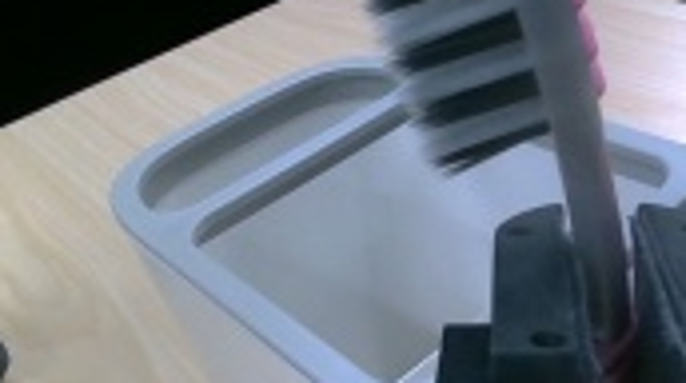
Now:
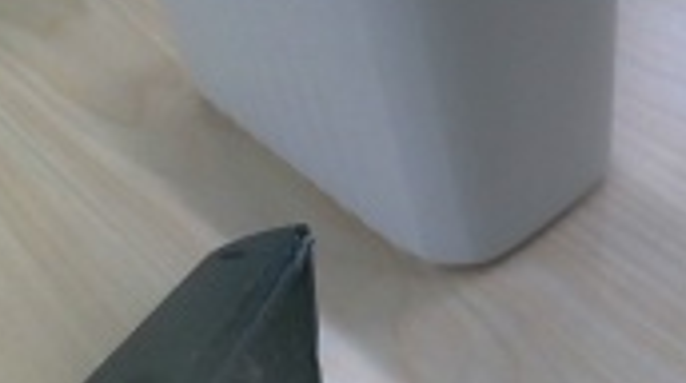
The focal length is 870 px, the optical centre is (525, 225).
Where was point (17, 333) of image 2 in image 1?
out of view
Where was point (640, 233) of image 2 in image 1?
out of view
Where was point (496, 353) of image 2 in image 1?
out of view
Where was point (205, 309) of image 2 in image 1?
on the gripper
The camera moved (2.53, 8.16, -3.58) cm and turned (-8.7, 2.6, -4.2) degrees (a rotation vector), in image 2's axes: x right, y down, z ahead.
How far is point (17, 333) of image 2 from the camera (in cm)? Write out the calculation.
Same point in image 1: out of view, so can't triangulate
Depth ≈ 22.1 cm
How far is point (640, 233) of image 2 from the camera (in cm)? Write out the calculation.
Same point in image 1: out of view, so can't triangulate
Depth ≈ 23.2 cm
